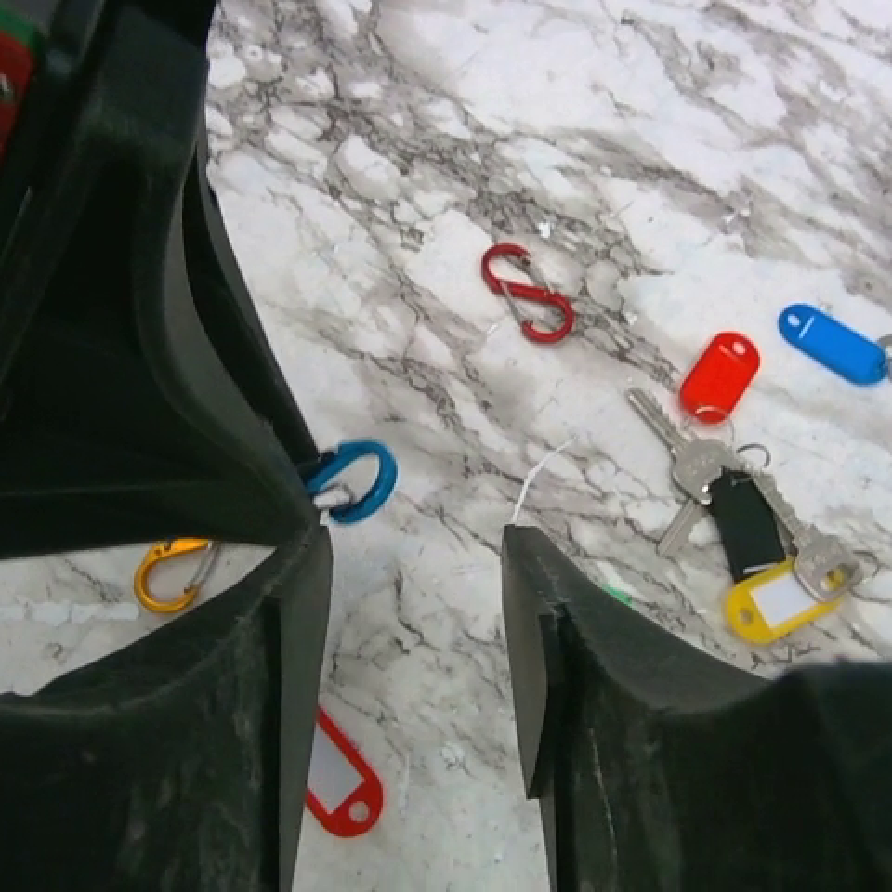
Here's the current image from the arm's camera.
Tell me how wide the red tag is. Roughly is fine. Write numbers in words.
Two centimetres

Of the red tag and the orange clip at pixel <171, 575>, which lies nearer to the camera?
The orange clip

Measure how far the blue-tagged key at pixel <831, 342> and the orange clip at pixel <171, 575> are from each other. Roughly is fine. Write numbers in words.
Twenty-eight centimetres

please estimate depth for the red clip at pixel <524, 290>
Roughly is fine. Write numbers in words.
Thirty centimetres

